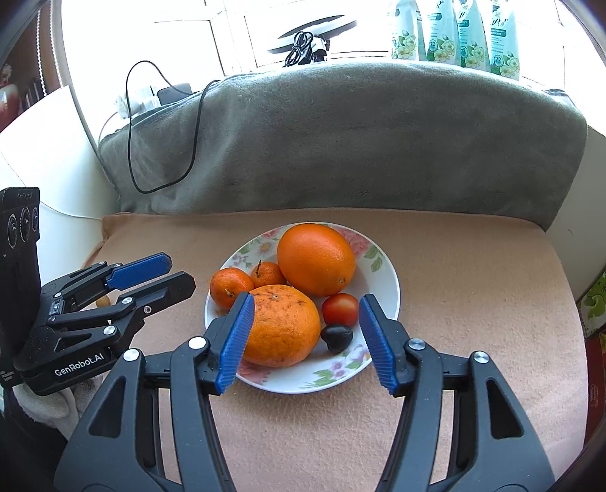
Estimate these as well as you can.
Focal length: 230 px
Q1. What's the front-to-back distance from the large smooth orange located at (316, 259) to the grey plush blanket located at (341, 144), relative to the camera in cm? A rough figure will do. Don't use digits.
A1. Four centimetres.

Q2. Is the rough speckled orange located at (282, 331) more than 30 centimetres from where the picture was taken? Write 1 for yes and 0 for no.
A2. 0

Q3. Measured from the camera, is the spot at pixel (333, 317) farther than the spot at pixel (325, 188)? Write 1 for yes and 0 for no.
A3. 0

